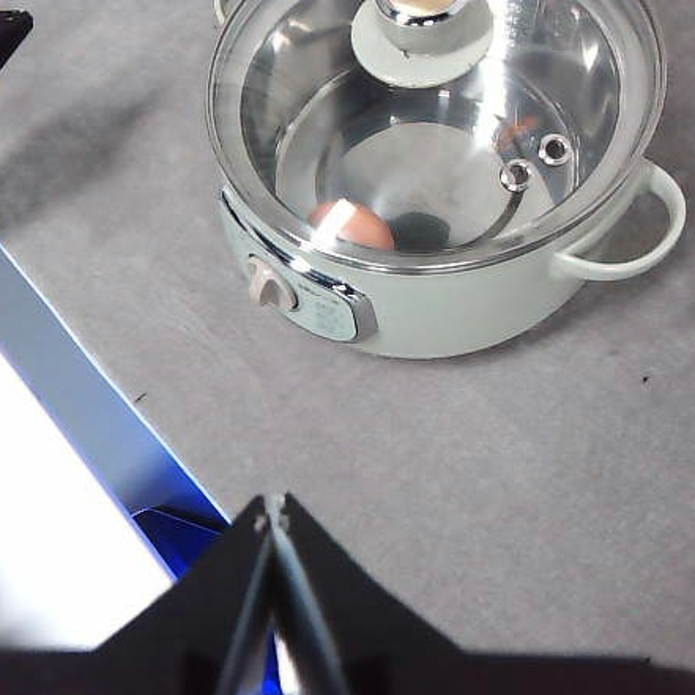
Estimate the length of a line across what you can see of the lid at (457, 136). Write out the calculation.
Actual size ~ 22.4 cm
Endpoints: (211, 136), (650, 136)
Size in pixels = 650 - 211 = 439 px
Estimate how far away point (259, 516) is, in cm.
11.7
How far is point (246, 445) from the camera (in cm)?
47.2
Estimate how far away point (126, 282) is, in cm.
52.7
